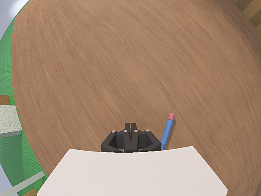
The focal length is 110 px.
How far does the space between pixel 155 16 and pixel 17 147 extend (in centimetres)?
221.2

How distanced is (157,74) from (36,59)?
0.307 meters

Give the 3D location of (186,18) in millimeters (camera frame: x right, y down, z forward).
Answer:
(117, -166, 169)

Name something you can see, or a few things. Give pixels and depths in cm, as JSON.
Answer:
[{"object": "pen", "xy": [167, 130], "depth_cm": 15.5}]

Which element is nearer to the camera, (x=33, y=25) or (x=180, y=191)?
(x=180, y=191)

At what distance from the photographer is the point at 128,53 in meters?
0.180

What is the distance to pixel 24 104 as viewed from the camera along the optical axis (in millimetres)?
212

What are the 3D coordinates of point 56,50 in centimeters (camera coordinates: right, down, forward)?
(-17.3, -11.0, 20.3)

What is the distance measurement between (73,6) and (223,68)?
1.311 ft

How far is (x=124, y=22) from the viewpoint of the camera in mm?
185

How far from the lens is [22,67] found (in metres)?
0.224

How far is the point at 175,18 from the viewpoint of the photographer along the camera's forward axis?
0.566 ft

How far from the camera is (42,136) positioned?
0.646 ft

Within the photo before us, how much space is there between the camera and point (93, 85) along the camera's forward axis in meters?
0.184

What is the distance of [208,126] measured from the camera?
0.155m

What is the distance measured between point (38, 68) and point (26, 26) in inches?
11.78

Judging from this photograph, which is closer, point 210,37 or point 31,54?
point 210,37

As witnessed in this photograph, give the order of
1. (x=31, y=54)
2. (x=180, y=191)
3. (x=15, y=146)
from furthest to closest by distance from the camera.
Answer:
(x=15, y=146), (x=31, y=54), (x=180, y=191)
